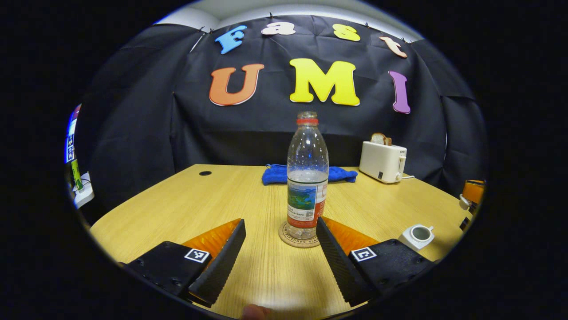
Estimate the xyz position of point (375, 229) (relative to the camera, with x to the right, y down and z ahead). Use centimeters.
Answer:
(17.6, 14.6, 19.5)

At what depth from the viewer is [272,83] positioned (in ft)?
1.795

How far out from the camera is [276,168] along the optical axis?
0.544 meters

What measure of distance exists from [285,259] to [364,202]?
0.259 m

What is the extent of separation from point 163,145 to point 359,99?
0.991 meters

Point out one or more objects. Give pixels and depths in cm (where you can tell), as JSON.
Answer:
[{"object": "blue cloth", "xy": [276, 174], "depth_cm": 47.2}, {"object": "teapot", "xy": [418, 235]}, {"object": "white toaster", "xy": [383, 161], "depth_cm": 41.7}, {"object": "round coaster", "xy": [298, 239], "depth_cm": 18.8}, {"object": "water bottle", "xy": [307, 178]}, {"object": "wooden table", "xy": [186, 200], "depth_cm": 28.1}]

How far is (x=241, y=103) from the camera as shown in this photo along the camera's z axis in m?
0.562

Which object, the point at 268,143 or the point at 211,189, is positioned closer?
the point at 211,189

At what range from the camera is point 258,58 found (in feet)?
1.737

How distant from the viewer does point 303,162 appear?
0.546 feet

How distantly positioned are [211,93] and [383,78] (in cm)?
91.5

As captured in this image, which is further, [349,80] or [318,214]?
[349,80]

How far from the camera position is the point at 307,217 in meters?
0.180

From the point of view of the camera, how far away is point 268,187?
40.5 cm

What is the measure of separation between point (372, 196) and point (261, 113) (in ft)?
1.810

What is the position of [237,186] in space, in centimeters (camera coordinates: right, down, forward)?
(-13.8, 8.4, 40.1)

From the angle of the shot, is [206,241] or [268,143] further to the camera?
[268,143]

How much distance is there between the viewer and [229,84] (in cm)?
54.9
